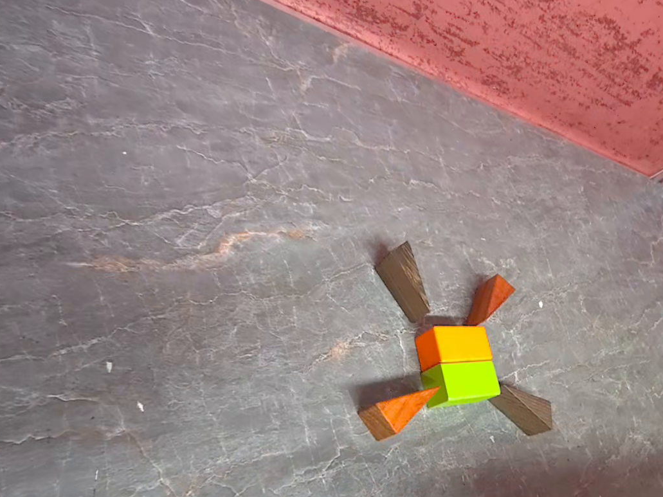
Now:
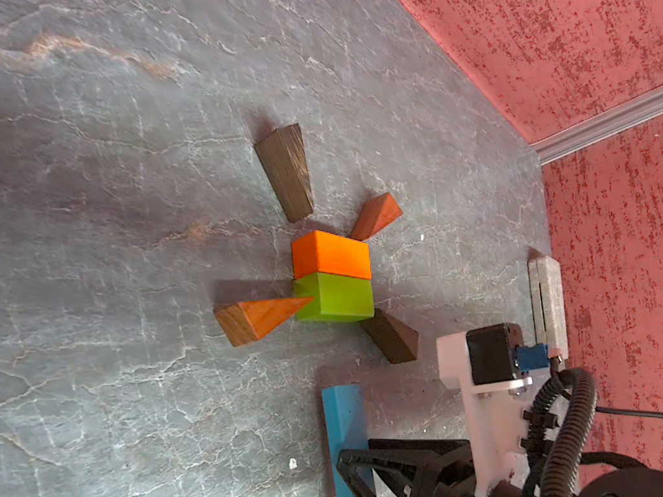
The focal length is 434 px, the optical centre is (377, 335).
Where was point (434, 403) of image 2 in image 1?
[583, 471]
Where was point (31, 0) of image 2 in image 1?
[217, 216]
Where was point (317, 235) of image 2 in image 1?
[436, 330]
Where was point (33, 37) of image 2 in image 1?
[220, 240]
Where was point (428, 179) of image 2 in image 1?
[538, 247]
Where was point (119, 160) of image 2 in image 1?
[279, 308]
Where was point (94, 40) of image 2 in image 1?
[256, 228]
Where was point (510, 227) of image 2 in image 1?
[642, 268]
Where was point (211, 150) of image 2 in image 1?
[342, 281]
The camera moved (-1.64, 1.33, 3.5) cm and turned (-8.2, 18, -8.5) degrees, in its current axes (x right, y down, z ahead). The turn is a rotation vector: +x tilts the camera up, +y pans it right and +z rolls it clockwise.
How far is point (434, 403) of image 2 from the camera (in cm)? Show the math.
Same point in image 1: (583, 471)
Lens distortion: small, but non-square pixels can throw off triangulation
Depth ≈ 46.4 cm
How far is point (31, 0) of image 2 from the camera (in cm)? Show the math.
Same point in image 1: (217, 216)
Lens distortion: small, but non-square pixels can throw off triangulation
Depth ≈ 22.8 cm
